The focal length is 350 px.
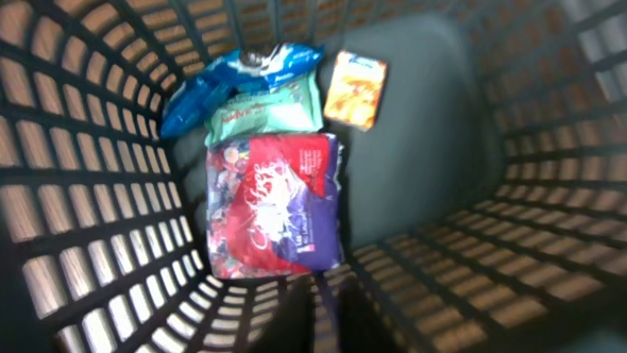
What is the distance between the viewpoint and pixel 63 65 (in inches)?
8.67

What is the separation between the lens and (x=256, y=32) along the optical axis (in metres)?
0.321

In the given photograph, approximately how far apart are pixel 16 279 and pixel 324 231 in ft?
0.725

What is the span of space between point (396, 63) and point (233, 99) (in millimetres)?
191

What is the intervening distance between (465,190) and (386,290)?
0.189m

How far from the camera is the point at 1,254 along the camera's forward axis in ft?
0.487

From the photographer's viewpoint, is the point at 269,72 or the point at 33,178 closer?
the point at 33,178

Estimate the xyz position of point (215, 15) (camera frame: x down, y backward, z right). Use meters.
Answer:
(-0.130, -0.278, -0.079)

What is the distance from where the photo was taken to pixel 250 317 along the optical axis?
0.279 m

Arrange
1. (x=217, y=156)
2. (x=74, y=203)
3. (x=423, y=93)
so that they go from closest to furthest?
(x=74, y=203) → (x=217, y=156) → (x=423, y=93)

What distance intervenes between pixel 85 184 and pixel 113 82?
102 millimetres

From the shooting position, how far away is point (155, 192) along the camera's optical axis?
0.305 m

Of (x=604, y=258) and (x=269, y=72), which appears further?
(x=269, y=72)

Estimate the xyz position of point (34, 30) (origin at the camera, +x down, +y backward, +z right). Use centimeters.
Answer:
(-8.2, -19.6, -15.7)

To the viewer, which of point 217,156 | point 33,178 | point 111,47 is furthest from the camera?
point 217,156

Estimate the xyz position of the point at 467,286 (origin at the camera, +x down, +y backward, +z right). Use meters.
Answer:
(0.074, -0.229, 0.103)

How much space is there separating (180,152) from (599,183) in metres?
0.393

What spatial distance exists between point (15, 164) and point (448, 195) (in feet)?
1.211

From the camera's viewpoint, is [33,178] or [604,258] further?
[604,258]

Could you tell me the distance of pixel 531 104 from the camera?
0.341m

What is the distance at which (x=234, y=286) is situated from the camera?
13.38 inches

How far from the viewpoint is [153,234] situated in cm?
27.7

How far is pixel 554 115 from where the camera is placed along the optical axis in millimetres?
322
